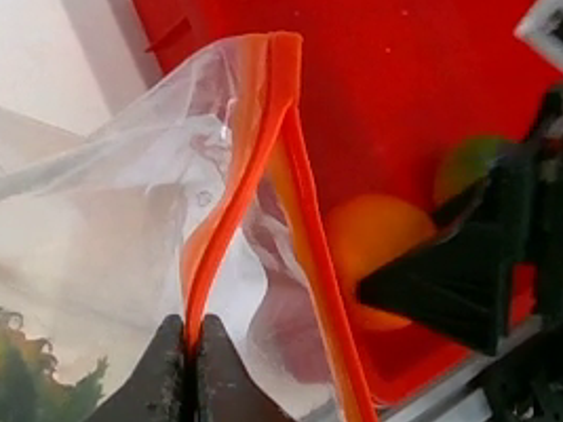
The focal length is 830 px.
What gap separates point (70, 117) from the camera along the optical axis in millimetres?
442

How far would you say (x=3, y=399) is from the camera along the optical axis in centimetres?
36.9

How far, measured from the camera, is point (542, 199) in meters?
0.37

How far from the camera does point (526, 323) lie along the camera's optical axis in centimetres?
62.5

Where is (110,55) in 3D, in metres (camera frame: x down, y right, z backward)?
(-0.090, -0.099, -0.469)

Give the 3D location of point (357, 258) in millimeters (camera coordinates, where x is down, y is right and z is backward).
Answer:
(26, 40, -462)

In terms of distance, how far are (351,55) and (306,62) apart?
0.142ft

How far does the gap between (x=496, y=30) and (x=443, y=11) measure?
0.202ft

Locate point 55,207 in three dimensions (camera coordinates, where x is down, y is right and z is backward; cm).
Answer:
(-0.2, -11.6, -41.4)

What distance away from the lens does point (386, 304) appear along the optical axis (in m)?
0.42

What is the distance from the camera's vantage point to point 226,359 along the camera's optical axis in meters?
0.12

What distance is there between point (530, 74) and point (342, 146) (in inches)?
9.38

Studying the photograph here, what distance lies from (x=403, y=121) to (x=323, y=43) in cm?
8.2

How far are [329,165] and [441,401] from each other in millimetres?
175

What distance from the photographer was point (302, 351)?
49.0cm

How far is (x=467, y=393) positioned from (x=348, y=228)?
0.17 meters

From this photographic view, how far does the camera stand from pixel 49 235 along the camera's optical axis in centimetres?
40.6

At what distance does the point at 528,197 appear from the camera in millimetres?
362
